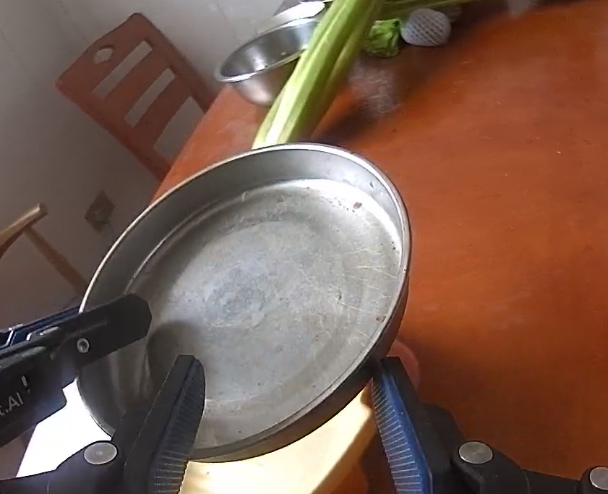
1. Order the spot at (6, 424) and the spot at (586, 223) by distance to the camera: which is closest?
A. the spot at (6, 424) B. the spot at (586, 223)
A
2. Need depth of the spot at (494, 484) from the camera.
A. 2 centimeters B. 4 centimeters C. 7 centimeters D. 12 centimeters
C
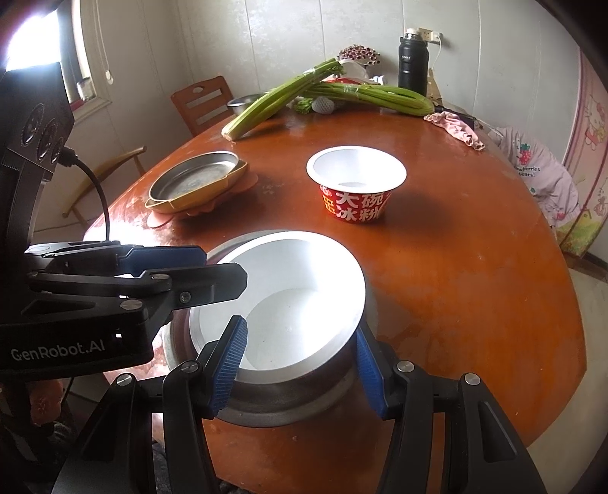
3. Order the spot at (453, 140) and the spot at (480, 180) by distance to the camera: which is closest?
A. the spot at (453, 140) B. the spot at (480, 180)
B
4. Need depth of the spot at (434, 192) from the camera.
A. 28 centimeters B. 14 centimeters
A
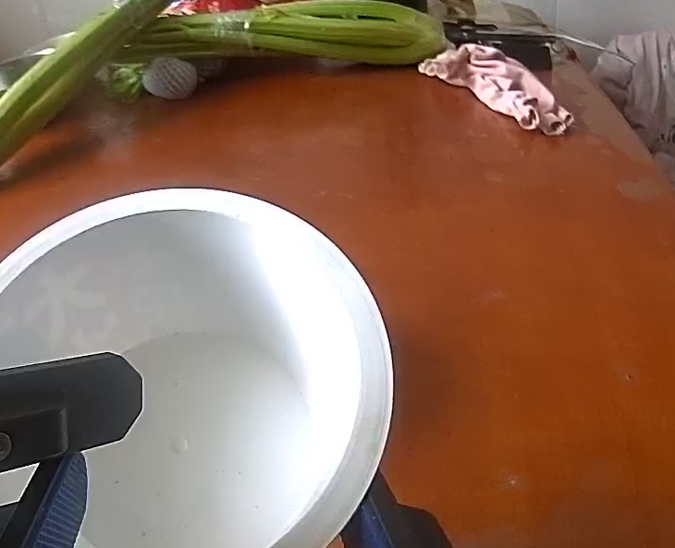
5. Order the spot at (450, 455) and the spot at (100, 527) by distance to the camera: which is closest?
A. the spot at (450, 455) B. the spot at (100, 527)
B
6. Need depth of the spot at (415, 53) from the camera.
A. 14 centimeters B. 65 centimeters C. 6 centimeters D. 30 centimeters
B
